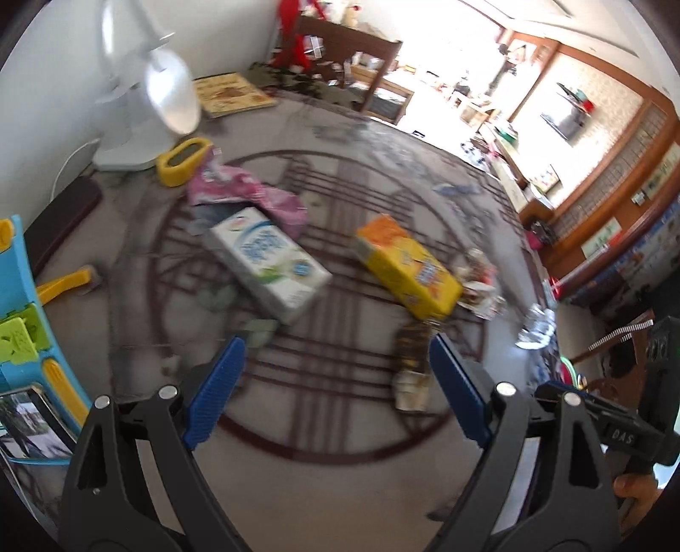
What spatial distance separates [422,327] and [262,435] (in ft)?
0.623

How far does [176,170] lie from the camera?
26.2 centimetres

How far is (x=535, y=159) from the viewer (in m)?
2.373

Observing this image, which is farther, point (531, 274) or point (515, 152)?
point (515, 152)

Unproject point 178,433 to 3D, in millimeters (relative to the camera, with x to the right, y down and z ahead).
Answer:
(-45, 47, 52)

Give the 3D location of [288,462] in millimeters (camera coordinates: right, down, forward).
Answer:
(-41, 163, 170)

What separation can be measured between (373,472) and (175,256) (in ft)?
0.945

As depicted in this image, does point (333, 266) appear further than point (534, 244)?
No

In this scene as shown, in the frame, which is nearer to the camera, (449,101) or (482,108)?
(482,108)

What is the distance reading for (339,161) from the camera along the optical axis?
408 millimetres

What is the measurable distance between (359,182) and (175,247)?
0.917 feet

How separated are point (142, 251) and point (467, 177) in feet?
2.141

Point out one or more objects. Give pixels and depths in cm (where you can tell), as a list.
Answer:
- white desk lamp (140, 106): 22.0 cm
- yellow clock (183, 161): 26.9 cm
- yellow juice carton (408, 266): 27.6 cm
- pink wrapper (247, 195): 26.7 cm
- blue stand (26, 319)
- grey table (340, 488): 16.6 cm

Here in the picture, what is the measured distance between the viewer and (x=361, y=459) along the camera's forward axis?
0.187 meters

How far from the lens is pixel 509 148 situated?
2.618 meters

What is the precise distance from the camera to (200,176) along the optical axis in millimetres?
264

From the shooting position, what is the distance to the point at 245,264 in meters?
0.215

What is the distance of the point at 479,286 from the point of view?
29.0 centimetres
